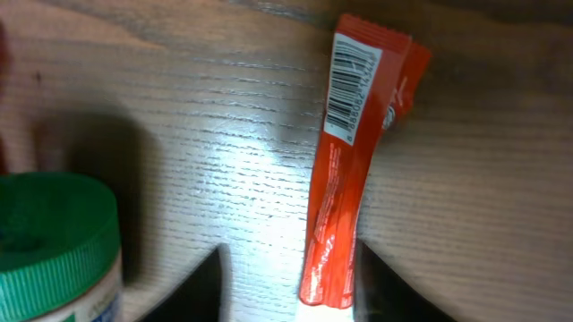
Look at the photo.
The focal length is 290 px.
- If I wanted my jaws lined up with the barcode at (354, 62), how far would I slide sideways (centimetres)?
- Something like 2.2 cm right.
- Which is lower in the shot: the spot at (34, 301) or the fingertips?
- In the shot, the spot at (34, 301) appears lower than the fingertips.
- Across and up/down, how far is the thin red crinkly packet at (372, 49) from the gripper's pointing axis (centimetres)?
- Go 2.8 cm right and 6.5 cm up.
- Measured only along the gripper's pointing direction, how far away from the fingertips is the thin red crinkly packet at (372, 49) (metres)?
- Still 0.024 m.
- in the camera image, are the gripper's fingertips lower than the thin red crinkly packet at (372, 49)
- Yes.
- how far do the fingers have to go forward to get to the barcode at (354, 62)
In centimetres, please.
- Something like 2.5 cm.
